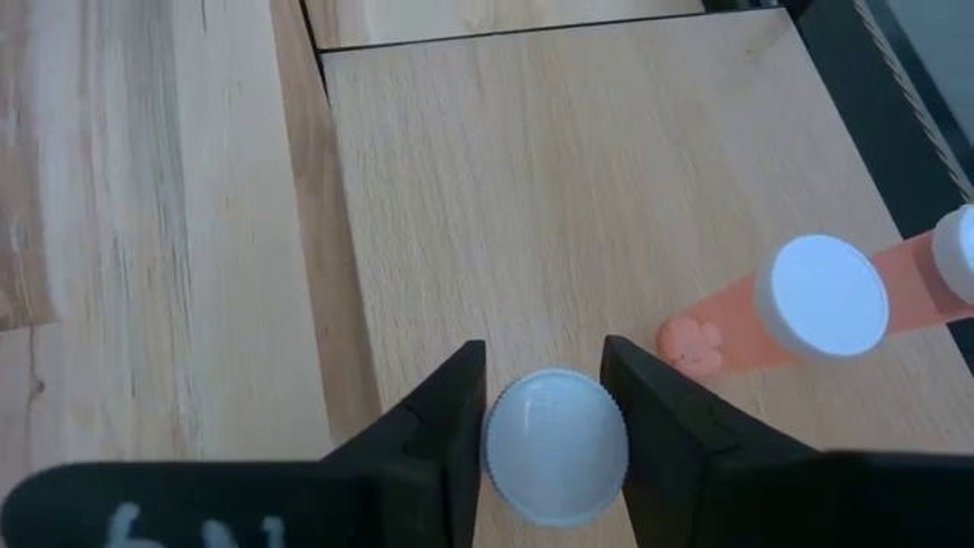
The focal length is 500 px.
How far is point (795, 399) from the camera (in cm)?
15.7
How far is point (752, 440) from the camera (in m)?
0.062
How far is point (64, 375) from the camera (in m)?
0.177
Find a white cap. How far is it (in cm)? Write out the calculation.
Location: (556, 446)
Edge pixels: (484, 447), (627, 447)
Size in the image = 627 - 484 = 143 px
True size ~ 2.5 cm
Depth = focal length * true size / size in the image = 500 * 2.5 / 143 = 8.7 cm
